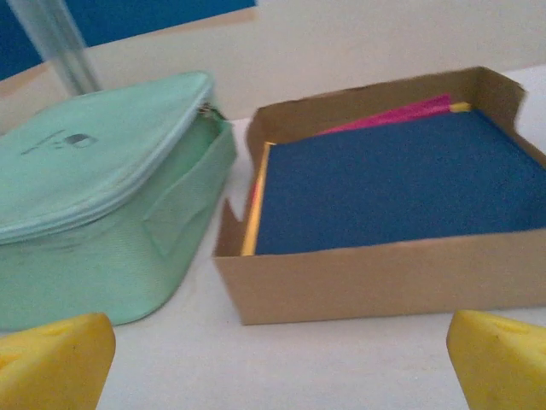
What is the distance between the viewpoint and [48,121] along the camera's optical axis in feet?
1.118

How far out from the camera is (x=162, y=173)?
0.734ft

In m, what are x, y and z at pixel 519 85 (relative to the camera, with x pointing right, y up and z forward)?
(0.185, 0.089, 0.249)

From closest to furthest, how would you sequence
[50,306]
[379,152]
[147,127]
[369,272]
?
[369,272] → [50,306] → [147,127] → [379,152]

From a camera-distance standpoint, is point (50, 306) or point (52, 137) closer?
point (50, 306)

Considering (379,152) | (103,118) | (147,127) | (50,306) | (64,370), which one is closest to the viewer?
(64,370)

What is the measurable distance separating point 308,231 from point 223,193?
12.0 centimetres

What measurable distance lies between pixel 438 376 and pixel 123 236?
0.181m

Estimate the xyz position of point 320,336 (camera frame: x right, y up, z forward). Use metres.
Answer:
(0.026, -0.073, 0.186)

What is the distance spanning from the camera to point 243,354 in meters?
0.188

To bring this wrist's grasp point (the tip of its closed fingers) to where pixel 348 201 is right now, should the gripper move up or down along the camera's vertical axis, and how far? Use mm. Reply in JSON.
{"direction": "up", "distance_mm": 37}

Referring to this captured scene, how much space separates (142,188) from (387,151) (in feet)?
0.659

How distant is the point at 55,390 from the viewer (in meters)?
0.072

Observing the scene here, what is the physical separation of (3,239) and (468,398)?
222mm

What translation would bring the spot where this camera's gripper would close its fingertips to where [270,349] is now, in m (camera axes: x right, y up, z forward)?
(-0.003, -0.046, 0.093)

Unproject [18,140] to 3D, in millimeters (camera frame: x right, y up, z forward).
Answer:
(-237, 59, 309)

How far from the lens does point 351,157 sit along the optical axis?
0.971 ft

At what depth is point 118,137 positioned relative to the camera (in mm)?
268

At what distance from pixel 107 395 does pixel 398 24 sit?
48.4cm

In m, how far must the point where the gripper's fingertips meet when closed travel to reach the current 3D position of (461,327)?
0.048

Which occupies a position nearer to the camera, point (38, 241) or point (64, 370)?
point (64, 370)

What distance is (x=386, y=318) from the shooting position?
18.6cm

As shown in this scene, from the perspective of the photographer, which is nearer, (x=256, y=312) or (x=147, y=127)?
(x=256, y=312)

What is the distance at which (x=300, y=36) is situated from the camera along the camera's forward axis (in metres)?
0.443

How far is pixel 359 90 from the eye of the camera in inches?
12.47

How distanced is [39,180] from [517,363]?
269 millimetres

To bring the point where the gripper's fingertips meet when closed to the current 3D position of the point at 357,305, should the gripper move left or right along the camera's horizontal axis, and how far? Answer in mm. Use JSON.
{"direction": "right", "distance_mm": 44}
